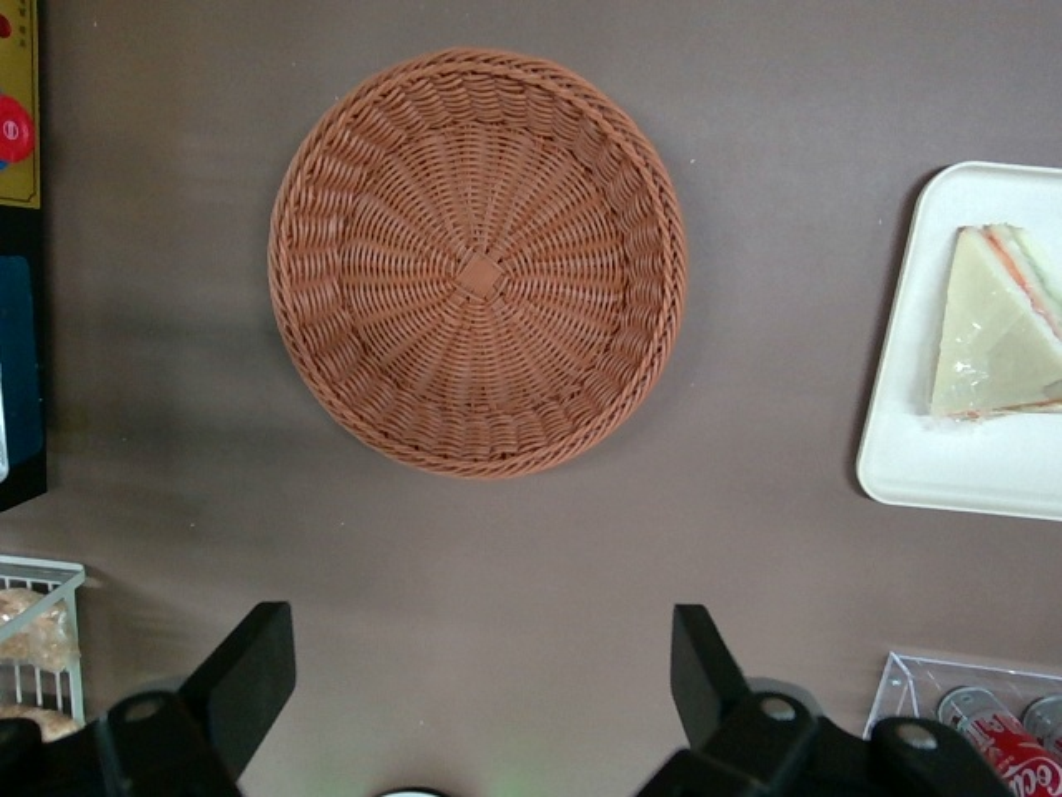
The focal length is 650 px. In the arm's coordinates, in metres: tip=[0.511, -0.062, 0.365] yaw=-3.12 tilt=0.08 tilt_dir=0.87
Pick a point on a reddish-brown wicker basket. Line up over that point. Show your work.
Reddish-brown wicker basket: pixel (477, 263)
Going straight down, the gripper lands at: (540, 373)
Gap right in the image ≈ -0.047 m
Gap up in the image ≈ 0.085 m
Image right, in the arm's axes = (cos(yaw), sin(yaw)) = (cos(-3.12), sin(-3.12)) = (-1.000, -0.022)
Image up, in the arm's axes = (-sin(yaw), cos(yaw)) = (0.022, -1.000)
Move = gap right · image right + gap up · image up = -0.047 · (-1.000, -0.022) + 0.085 · (0.022, -1.000) = (0.049, -0.084) m
New position = tip + move = (0.511, -0.062) + (0.049, -0.084) = (0.560, -0.146) m
Distance to move = √(0.049² + (-0.084)²) = 0.097 m
Lined up before moving (within 0.02 m)? 0.097 ≥ 0.02, so no
